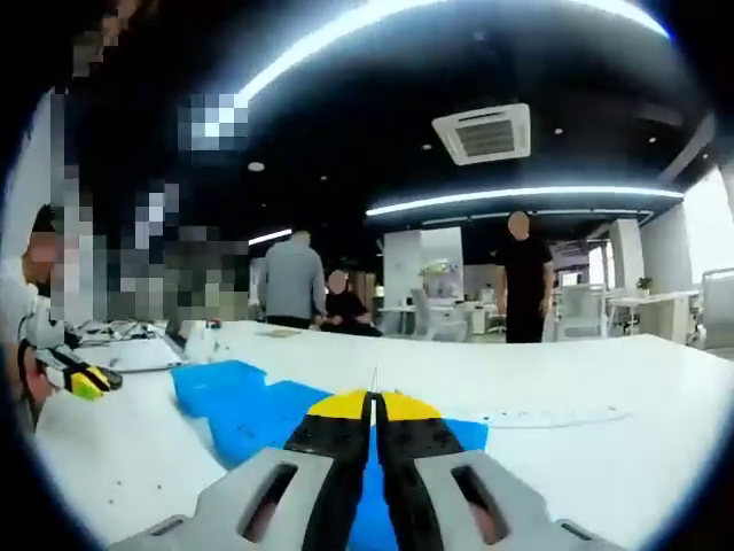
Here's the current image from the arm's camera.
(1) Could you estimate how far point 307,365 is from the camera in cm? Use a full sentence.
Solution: Looking through the camera, point 307,365 is about 62 cm away.
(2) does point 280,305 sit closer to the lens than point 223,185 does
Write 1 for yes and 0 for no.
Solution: 1
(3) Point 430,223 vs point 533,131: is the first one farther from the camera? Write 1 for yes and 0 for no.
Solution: 1
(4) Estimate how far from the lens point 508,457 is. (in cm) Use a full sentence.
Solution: The picture puts point 508,457 at a depth of 19 cm.
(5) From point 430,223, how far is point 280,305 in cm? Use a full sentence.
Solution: Point 280,305 lies at a distance from point 430,223 of about 415 cm.
